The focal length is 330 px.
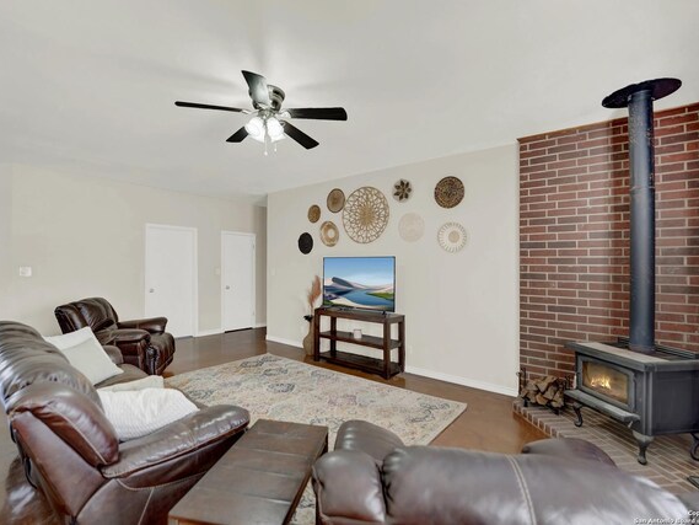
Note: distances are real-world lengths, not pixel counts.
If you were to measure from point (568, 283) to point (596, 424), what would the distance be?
1155 mm

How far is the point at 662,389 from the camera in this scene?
6.86 feet

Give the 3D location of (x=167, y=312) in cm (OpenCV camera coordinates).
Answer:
(-306, 84, 553)

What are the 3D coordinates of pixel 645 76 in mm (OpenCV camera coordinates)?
(1955, -1227, 2206)

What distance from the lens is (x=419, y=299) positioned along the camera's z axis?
4.00 meters

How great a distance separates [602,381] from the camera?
243cm

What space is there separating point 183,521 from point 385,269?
3.31 metres

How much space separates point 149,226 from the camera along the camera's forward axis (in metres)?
5.29

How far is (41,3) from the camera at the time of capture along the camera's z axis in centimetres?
158

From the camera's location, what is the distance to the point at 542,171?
317 cm

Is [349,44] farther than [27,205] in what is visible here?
No

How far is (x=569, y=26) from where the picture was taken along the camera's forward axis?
1751 mm

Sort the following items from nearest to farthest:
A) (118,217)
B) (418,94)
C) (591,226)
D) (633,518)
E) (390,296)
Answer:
(633,518) → (418,94) → (591,226) → (390,296) → (118,217)

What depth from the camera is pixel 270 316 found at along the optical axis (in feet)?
18.7

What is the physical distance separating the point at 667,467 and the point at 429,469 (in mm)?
2338

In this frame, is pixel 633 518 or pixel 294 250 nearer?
pixel 633 518

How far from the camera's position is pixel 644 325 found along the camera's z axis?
2.34m

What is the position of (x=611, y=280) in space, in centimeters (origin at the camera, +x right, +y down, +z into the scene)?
(222, 15, 283)

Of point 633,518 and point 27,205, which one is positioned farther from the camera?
point 27,205

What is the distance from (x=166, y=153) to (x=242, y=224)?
9.52 feet

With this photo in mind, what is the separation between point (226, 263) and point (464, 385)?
15.4 ft

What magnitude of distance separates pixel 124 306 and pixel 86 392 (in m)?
4.39

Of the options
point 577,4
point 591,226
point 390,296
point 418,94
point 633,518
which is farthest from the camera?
point 390,296
